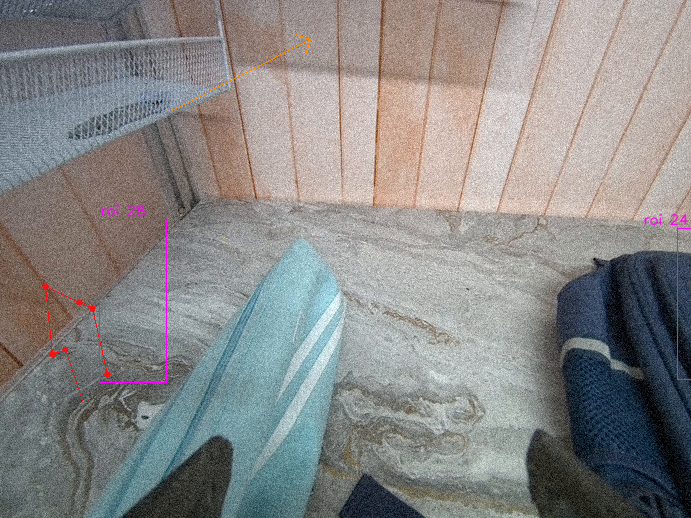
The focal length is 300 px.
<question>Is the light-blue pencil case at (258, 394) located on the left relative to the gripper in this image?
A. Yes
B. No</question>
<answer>A</answer>
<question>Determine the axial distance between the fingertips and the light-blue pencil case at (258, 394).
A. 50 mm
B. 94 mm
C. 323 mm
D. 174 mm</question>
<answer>A</answer>
